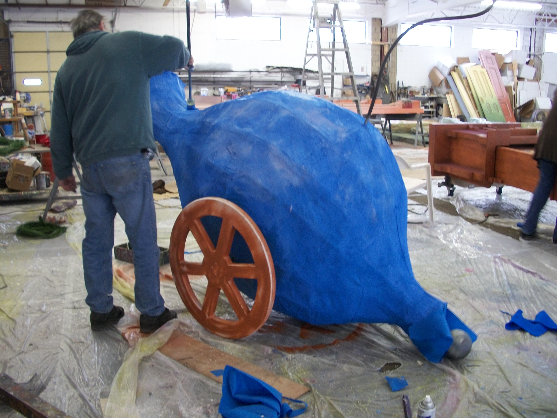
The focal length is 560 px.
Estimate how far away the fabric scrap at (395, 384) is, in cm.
257.3
